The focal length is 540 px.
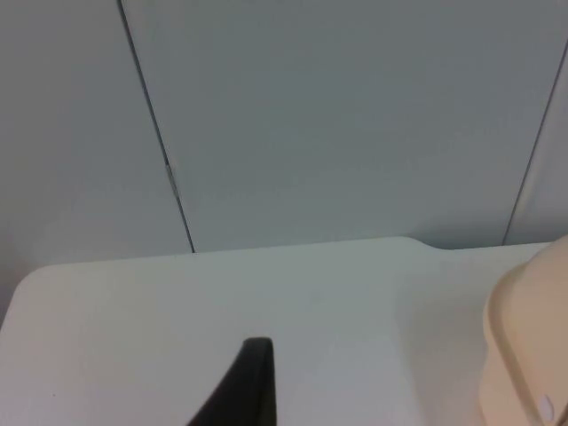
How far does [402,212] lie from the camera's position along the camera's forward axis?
26.04 inches

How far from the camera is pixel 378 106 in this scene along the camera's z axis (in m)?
0.546

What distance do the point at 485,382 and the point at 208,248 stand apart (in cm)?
35.7

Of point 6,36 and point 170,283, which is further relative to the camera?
point 170,283

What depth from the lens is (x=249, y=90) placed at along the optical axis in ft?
1.717

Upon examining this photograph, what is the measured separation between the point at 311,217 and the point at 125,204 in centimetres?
21.8

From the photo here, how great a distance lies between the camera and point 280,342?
0.593 metres

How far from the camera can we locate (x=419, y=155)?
0.596 meters

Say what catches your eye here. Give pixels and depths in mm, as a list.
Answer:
- grey partition wall (337, 116): 552 mm

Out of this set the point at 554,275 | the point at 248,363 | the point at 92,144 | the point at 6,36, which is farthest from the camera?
the point at 92,144

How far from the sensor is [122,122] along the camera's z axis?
54.1 cm

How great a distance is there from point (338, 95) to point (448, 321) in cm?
27.4

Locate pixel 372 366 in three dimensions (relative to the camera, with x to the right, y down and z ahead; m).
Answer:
(0.088, 0.149, 0.565)

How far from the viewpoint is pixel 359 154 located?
23.24 inches

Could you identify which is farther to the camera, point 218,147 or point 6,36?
point 218,147

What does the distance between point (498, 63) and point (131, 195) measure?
15.93 inches

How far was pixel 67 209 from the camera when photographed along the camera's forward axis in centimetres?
62.5

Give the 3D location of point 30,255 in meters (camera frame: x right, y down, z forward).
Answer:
(-0.317, 0.040, 0.678)
